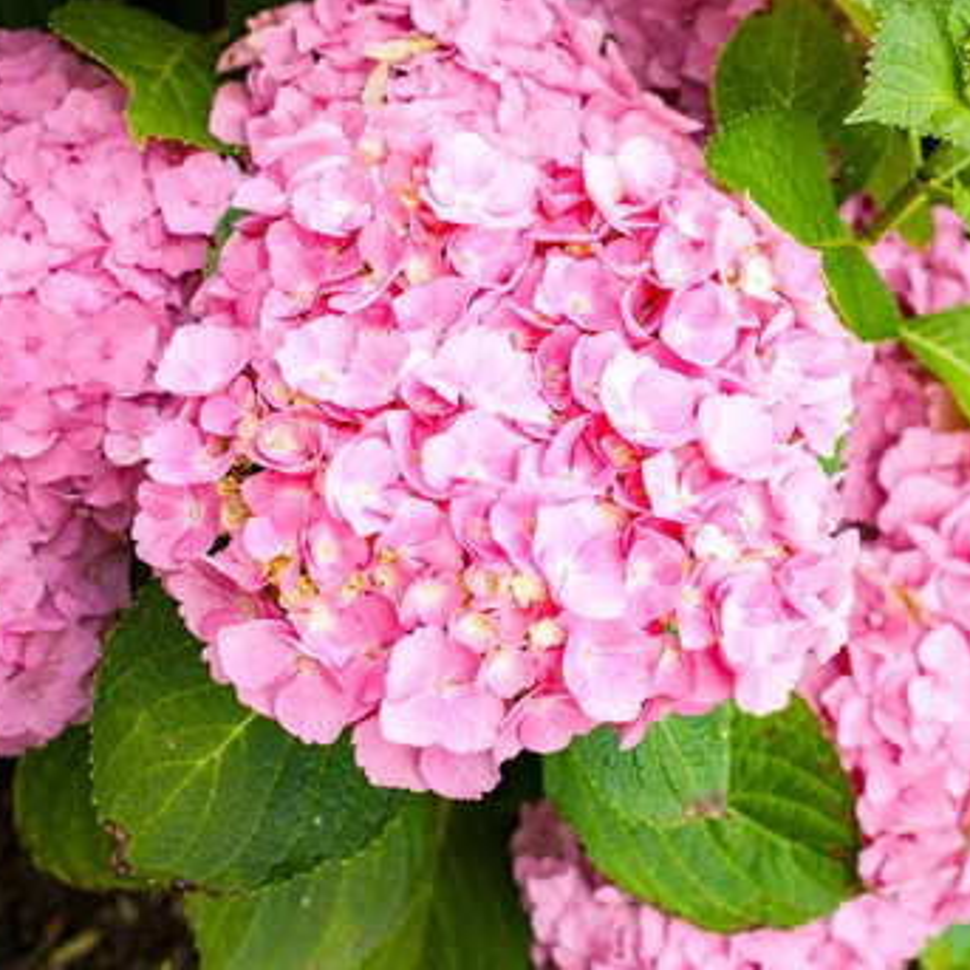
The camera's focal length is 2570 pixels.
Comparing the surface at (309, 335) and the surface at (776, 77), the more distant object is the surface at (776, 77).
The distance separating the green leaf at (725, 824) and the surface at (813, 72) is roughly 0.194 metres.
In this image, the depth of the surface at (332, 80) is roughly 0.619 metres.
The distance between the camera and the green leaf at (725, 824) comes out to 0.658 metres.
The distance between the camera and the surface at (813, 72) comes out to 0.659 metres.
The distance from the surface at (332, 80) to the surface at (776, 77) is 0.116 metres.
